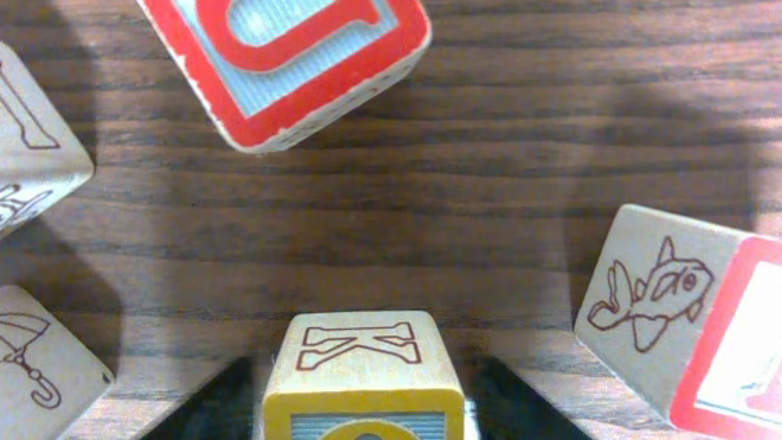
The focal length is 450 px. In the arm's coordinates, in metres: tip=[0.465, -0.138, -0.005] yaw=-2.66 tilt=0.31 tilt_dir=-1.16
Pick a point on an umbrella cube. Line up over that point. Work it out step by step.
Umbrella cube: pixel (10, 378)
Where the gripper would land: (356, 382)
Gap right in the image ≈ -0.059 m
Gap up in the image ≈ 0.010 m
Image right, in the arm's axes = (cos(yaw), sin(yaw)) = (cos(-2.66), sin(-2.66)) = (-0.886, -0.463)
Image up, in the arm's axes = (-sin(yaw), cos(yaw)) = (0.463, -0.886)
Move = gap right * image right + gap up * image up = -0.059 * (-0.886, -0.463) + 0.010 * (0.463, -0.886) = (0.057, 0.018) m
Target = tip + move = (0.465, -0.138) + (0.057, 0.018) = (0.522, -0.120) m
Length of the move = sqrt(0.057^2 + 0.018^2) = 0.060 m
Already lined up (within 0.02 m)? 0.060 >= 0.02, so no
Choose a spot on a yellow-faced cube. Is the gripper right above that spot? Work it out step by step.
Yellow-faced cube: pixel (362, 405)
Where the gripper would land: (356, 382)
Gap right in the image ≈ 0.001 m
Gap up in the image ≈ 0.012 m, after correcting for the viewing angle (in raw pixels, the point is below the landing spot)
Image right, in the arm's axes = (cos(yaw), sin(yaw)) = (cos(-2.66), sin(-2.66)) = (-0.886, -0.463)
Image up, in the arm's axes = (-sin(yaw), cos(yaw)) = (0.463, -0.886)
Move = gap right * image right + gap up * image up = 0.001 * (-0.886, -0.463) + 0.012 * (0.463, -0.886) = (0.005, -0.011) m
Target = tip + move = (0.465, -0.138) + (0.005, -0.011) = (0.470, -0.149) m
Length of the move = sqrt(0.005^2 + (-0.011)^2) = 0.012 m
Lined up (within 0.02 m)? 0.012 < 0.02, so yes
